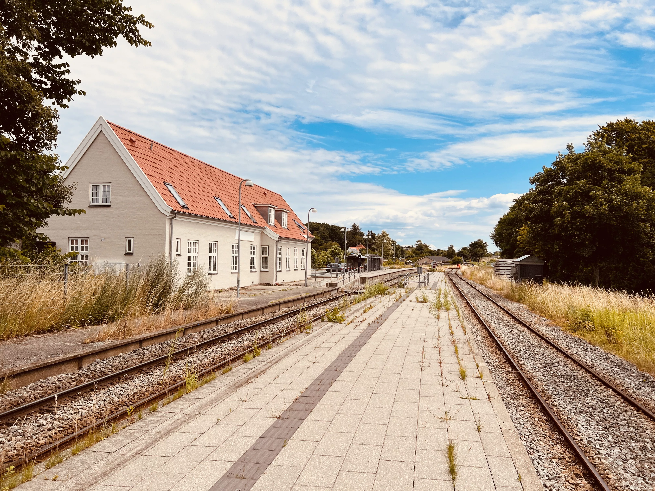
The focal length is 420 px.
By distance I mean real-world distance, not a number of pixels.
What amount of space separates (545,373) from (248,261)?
22.4 meters

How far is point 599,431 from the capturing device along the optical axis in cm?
554

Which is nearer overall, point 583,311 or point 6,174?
point 6,174

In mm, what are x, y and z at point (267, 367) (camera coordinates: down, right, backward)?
(2392, -1168, -8203)

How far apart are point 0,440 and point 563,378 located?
355 inches

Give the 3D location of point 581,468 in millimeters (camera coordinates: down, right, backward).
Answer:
(2340, 2664, -4383)

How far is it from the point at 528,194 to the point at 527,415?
74.1 feet

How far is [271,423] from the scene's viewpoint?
5230mm

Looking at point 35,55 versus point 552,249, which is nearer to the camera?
point 35,55

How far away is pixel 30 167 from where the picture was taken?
1144 cm

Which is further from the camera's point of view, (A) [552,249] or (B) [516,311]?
(A) [552,249]

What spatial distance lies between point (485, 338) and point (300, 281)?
82.9 ft

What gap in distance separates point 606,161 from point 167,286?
2232 cm

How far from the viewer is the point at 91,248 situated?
21.5 metres

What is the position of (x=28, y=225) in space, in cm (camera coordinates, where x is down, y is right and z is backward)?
(-56, -857, -1200)

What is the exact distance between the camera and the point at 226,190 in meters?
29.7

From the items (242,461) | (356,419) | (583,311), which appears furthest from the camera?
(583,311)

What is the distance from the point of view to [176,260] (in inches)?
744

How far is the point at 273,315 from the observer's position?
54.1ft

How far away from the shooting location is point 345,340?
10992mm

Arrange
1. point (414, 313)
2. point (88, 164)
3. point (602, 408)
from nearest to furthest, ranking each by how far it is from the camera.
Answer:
1. point (602, 408)
2. point (414, 313)
3. point (88, 164)

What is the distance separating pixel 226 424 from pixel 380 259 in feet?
206

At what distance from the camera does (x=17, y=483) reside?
12.8ft
